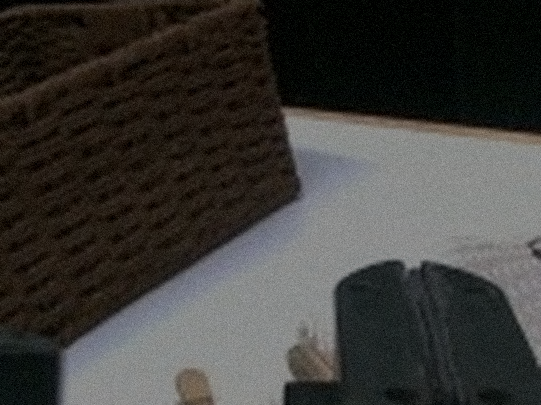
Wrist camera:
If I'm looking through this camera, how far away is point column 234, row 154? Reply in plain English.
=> Depth: 51.0 centimeters.
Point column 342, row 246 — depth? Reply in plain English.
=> About 47.3 centimeters from the camera.
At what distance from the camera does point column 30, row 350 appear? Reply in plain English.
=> Approximately 21.2 centimeters.
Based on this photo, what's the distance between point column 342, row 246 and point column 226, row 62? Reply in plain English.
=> They're about 12.1 centimeters apart.
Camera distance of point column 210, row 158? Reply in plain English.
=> It's 49.7 centimeters away.
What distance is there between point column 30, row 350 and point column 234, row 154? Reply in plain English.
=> I'd say 30.6 centimeters.
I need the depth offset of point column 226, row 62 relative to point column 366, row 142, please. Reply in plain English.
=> Just about -10.6 centimeters.
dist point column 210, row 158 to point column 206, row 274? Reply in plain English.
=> 6.6 centimeters or so.
